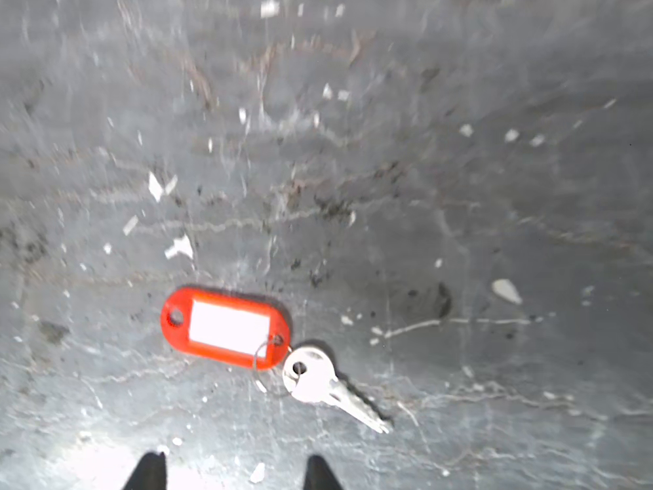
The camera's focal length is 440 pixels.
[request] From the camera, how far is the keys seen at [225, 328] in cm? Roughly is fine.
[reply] 16
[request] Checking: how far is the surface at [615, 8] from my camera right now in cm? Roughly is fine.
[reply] 16
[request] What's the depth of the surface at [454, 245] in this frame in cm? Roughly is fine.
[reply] 16
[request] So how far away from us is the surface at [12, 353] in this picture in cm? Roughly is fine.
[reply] 16
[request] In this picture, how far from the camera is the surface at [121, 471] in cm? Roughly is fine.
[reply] 16
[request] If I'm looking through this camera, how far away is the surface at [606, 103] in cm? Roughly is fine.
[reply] 16
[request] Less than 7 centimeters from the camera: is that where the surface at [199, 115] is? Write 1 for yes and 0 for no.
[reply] 0
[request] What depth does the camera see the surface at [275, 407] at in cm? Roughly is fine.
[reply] 16
